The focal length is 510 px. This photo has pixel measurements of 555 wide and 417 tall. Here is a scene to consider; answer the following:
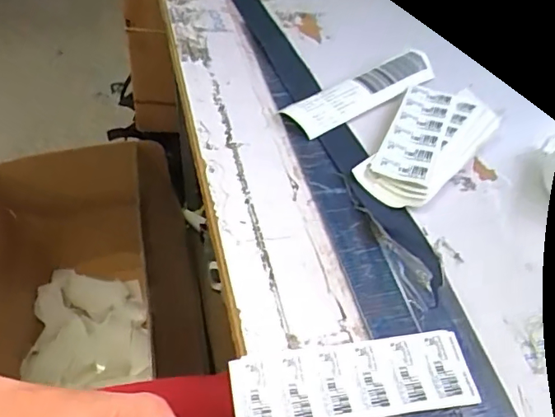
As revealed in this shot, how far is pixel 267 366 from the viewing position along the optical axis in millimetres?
345

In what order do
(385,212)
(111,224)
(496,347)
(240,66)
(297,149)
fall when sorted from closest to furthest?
(496,347) < (385,212) < (297,149) < (240,66) < (111,224)

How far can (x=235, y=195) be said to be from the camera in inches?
17.78

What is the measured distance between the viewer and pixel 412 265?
409 millimetres

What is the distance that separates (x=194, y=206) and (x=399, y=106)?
66.2 cm

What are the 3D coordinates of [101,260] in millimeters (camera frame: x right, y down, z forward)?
(-393, 115, 1143)

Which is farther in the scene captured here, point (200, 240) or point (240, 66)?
point (200, 240)

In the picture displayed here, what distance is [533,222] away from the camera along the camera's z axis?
1.491ft

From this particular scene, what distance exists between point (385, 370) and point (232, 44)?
1.396 ft

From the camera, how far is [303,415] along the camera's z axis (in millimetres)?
324

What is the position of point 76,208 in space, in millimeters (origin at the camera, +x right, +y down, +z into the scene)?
(-408, -1, 1041)

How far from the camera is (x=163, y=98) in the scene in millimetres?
1046

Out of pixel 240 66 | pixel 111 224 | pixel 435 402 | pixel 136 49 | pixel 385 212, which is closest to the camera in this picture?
pixel 435 402

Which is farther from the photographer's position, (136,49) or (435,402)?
(136,49)

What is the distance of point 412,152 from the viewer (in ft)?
1.590

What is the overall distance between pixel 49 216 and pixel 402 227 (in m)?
0.834

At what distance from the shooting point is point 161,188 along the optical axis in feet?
3.564

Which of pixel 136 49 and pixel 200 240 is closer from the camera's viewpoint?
pixel 136 49

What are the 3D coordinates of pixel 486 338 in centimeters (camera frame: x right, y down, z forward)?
(15.3, 9.5, 37.6)

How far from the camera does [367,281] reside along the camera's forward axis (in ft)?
1.318

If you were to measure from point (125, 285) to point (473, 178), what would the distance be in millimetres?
912

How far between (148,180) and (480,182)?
746mm

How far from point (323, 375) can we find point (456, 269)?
15.1 centimetres
